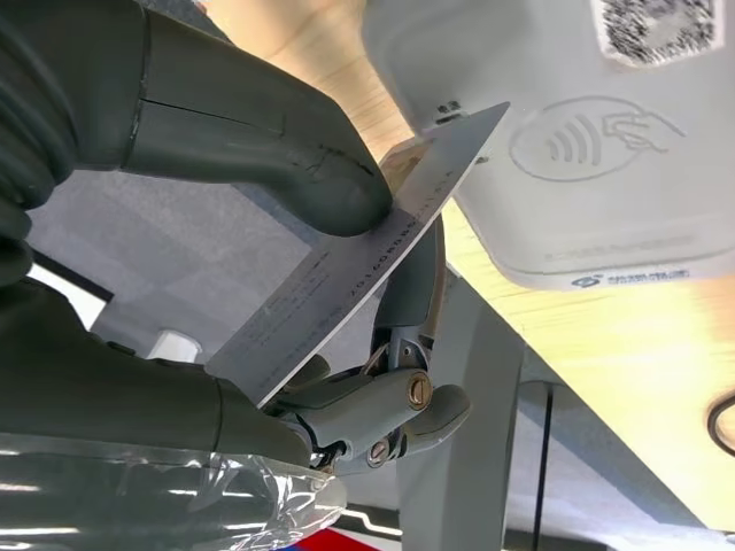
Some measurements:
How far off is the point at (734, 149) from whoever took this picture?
125 mm

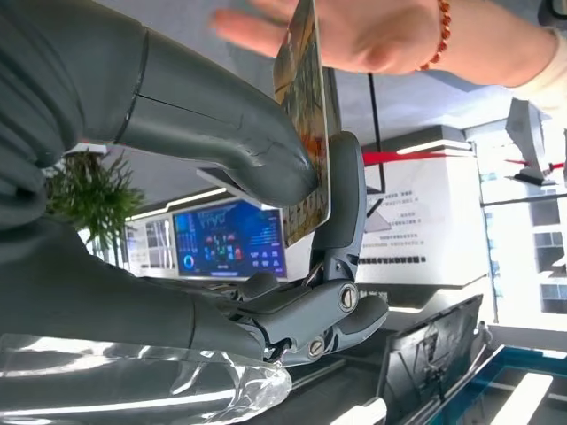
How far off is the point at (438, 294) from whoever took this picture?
5244 mm

